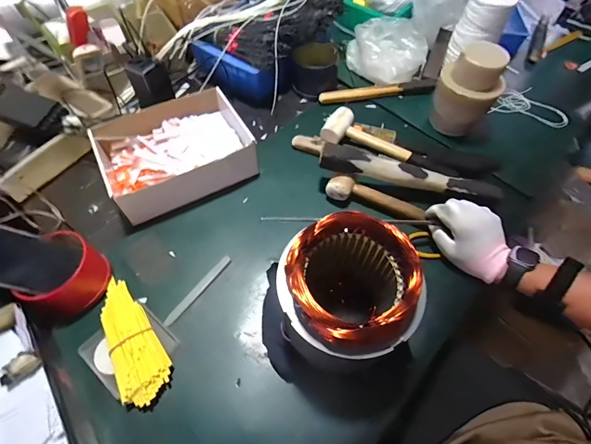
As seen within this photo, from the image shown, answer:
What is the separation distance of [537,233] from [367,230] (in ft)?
3.448

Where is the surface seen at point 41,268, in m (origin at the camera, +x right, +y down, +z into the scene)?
(-0.354, 0.064, 0.457)

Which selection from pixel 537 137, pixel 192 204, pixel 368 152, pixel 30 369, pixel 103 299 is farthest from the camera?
pixel 537 137

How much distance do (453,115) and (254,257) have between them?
46.9 centimetres

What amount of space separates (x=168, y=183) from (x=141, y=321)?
220mm

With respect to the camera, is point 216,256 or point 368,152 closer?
point 216,256

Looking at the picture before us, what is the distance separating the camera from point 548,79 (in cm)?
90.1

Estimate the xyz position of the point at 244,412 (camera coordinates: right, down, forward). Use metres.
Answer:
(-0.066, 0.244, 0.421)

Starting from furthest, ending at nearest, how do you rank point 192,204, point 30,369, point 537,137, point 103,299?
point 537,137 → point 192,204 → point 103,299 → point 30,369

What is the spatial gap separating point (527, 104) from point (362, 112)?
1.236ft

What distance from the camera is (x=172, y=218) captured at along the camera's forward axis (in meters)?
0.571

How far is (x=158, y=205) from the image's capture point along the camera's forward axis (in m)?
0.545

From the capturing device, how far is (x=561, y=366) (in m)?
1.239

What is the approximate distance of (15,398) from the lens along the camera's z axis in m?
0.389

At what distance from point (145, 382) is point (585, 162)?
4.632 ft

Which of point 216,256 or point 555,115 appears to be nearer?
point 216,256

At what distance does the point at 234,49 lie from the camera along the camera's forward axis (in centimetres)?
67.7

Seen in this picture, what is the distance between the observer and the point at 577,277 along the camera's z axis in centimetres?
43.7

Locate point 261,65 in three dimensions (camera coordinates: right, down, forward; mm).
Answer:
(-68, -312, 655)

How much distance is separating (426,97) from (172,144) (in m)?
0.537

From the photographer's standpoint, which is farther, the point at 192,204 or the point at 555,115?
the point at 555,115

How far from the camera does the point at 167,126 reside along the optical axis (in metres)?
0.620

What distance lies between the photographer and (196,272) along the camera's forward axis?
0.517 meters
